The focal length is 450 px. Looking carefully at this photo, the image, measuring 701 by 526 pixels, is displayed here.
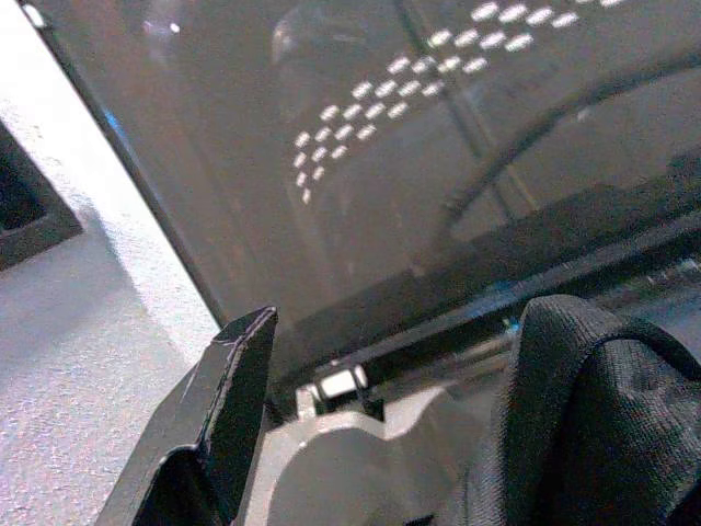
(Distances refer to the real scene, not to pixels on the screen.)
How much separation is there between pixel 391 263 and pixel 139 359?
0.292 meters

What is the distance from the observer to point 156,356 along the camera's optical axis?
0.439 meters

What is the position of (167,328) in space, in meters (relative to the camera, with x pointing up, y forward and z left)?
(-0.075, 0.462, 0.193)

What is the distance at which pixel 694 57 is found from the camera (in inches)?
8.38

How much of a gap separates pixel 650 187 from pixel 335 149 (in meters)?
0.173

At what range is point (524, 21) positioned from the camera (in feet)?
0.696

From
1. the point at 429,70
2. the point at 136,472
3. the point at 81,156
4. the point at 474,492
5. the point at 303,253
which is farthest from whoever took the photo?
the point at 81,156

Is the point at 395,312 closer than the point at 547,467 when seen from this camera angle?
No

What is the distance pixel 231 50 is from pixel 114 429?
0.323 m

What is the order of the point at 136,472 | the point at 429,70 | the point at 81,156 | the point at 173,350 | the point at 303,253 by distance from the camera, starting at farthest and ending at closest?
the point at 173,350 → the point at 81,156 → the point at 303,253 → the point at 429,70 → the point at 136,472

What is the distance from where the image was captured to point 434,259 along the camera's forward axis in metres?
0.261

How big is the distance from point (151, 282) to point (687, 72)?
45.3 cm

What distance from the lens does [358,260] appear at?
0.259 metres

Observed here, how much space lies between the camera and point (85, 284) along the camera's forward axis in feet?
1.291

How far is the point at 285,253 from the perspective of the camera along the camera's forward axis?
0.841 ft

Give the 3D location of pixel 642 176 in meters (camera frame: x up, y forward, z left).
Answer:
(0.043, 0.236, -0.158)

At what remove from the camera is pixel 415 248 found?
0.846ft

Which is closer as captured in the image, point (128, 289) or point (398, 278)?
point (398, 278)

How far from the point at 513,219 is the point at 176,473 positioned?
0.745 ft

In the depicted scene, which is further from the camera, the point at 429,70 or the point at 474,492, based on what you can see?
the point at 429,70

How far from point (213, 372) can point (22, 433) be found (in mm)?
321

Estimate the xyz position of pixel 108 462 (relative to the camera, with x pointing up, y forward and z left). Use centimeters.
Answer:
(-16.9, 35.6, 19.7)

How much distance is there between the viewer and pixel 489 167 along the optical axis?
24.0 centimetres
